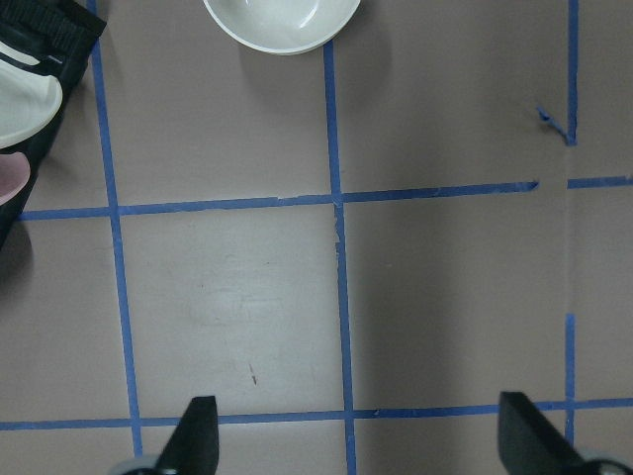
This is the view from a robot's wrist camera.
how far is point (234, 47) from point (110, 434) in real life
0.449 metres or so.
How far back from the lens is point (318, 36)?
Approximately 0.429 metres.
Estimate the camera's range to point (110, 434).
Approximately 0.522 metres.
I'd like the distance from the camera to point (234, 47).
0.469 metres.
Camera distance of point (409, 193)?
Somewhere near 0.480 metres.
